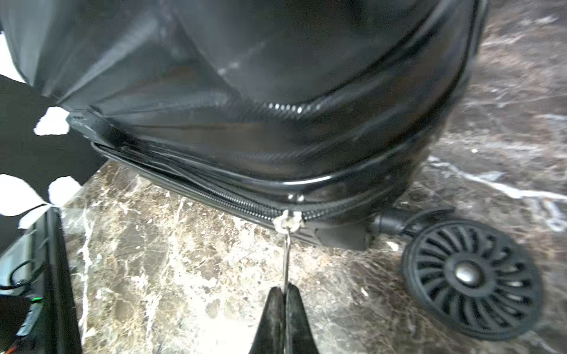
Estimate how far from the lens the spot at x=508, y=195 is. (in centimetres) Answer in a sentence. The depth of the spot at x=508, y=195 is 14.6 cm.
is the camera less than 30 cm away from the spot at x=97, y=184 no
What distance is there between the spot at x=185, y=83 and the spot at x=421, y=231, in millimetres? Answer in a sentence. The estimated distance from the spot at x=421, y=231 to the spot at x=185, y=83 is 152 mm.
